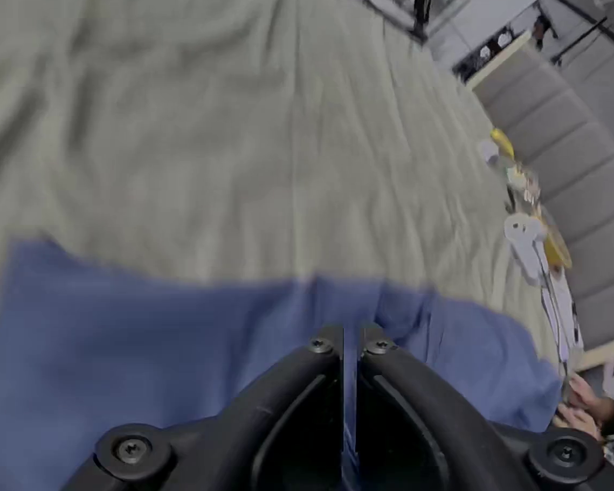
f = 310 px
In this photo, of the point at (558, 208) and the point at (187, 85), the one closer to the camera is the point at (187, 85).
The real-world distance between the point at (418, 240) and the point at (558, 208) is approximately 0.732 meters.
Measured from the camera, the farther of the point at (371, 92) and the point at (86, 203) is the point at (371, 92).
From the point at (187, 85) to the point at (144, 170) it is 0.094 meters.
